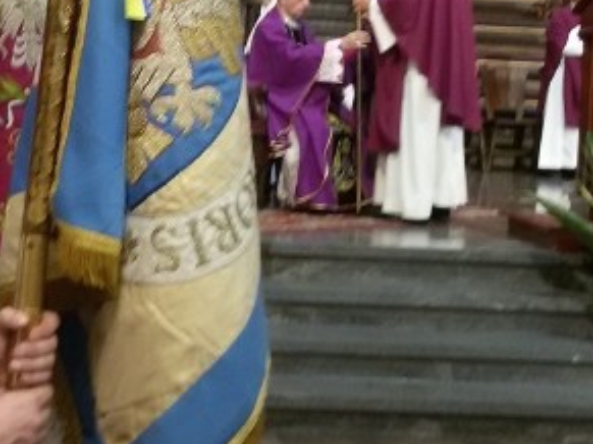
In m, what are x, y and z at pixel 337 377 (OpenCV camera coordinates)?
(0.15, 0.61, 5.19)

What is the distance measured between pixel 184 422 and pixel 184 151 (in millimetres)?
455

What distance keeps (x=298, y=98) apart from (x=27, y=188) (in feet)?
17.4

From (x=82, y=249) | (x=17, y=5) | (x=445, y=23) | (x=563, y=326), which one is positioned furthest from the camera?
(x=445, y=23)

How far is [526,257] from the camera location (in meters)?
5.86

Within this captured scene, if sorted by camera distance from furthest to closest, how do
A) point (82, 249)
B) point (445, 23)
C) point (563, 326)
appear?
point (445, 23) > point (563, 326) > point (82, 249)

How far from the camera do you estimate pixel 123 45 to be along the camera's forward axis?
2.07 metres

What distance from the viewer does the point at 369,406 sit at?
16.4 feet

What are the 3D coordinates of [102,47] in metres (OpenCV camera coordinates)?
(-0.31, -0.28, 2.05)

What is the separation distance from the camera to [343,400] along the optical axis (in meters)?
4.96

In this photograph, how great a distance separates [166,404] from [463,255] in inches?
149

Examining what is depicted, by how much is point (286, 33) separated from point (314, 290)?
2.12 meters

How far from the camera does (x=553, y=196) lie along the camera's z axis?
29.7 feet

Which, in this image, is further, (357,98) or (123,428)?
(357,98)

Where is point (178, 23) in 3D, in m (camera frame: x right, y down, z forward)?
(-0.19, -0.33, 2.12)

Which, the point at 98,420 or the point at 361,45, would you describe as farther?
the point at 361,45

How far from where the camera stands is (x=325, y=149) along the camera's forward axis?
7.45m

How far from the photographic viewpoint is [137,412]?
220 centimetres

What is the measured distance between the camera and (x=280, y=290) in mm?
5526

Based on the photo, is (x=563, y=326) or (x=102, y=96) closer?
(x=102, y=96)

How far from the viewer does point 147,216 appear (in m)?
2.13

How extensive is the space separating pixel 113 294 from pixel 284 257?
3626mm

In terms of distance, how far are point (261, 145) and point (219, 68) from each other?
5.42 meters
